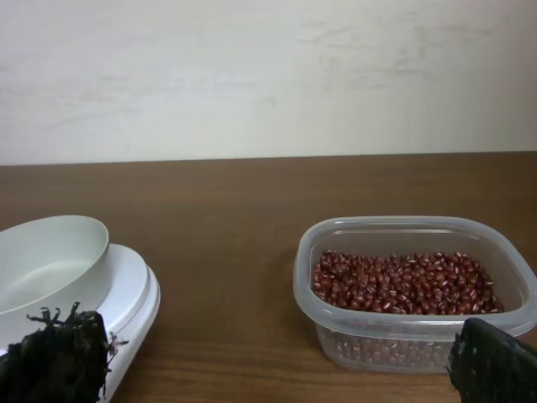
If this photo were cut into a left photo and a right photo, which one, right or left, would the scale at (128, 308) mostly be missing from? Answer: right
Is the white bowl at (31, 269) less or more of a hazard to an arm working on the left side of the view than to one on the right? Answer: more
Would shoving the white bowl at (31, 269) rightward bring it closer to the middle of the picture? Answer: yes
